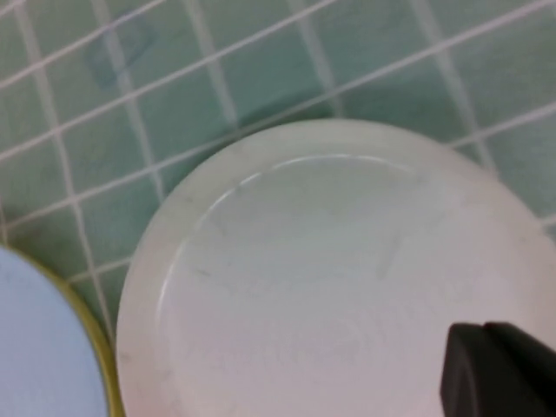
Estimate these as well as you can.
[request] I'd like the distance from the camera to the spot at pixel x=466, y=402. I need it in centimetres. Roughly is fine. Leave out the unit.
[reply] 10
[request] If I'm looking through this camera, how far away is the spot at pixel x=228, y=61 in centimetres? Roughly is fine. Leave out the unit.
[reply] 28
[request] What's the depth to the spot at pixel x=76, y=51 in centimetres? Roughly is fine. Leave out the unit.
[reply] 31
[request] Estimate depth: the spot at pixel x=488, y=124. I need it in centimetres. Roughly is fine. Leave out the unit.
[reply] 24
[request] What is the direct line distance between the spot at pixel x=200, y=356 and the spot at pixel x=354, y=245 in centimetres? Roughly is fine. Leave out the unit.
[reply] 9
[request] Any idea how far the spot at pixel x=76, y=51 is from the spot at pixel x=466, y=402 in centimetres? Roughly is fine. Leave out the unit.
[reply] 29
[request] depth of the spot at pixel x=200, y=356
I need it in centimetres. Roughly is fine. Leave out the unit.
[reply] 26
